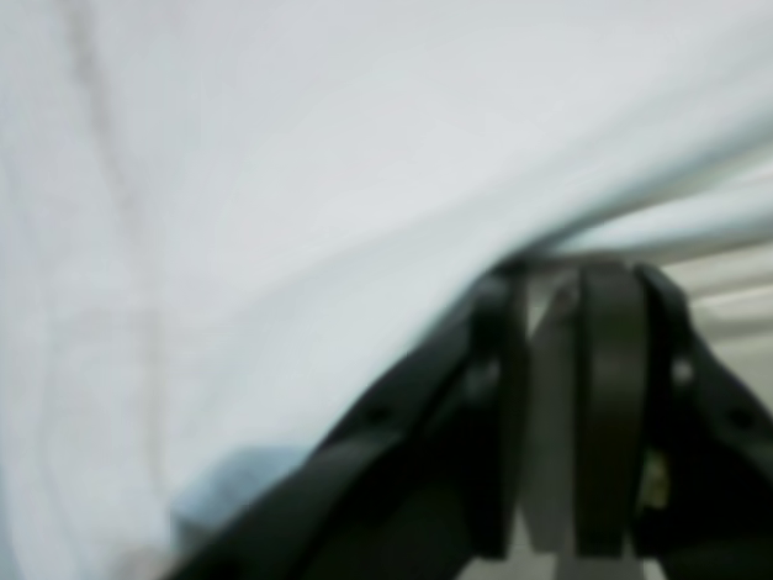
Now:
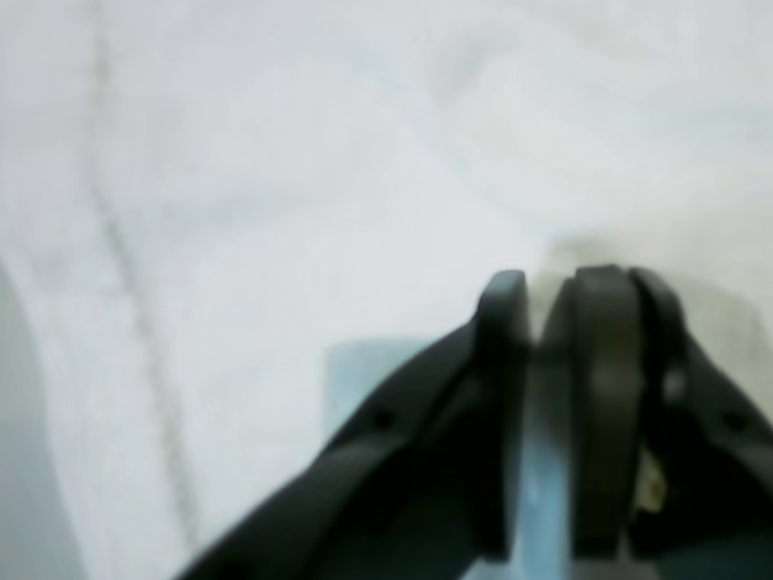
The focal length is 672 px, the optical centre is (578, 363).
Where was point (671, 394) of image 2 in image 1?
on the gripper
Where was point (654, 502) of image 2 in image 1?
on the gripper
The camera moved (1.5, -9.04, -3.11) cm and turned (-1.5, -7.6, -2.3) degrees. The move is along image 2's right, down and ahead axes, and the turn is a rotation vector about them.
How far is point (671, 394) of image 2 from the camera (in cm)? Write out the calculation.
Same point in image 1: it moves with the camera, so can't triangulate
Depth ≈ 9.2 cm
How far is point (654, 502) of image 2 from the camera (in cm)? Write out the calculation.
Same point in image 1: it moves with the camera, so can't triangulate
Depth ≈ 9.8 cm
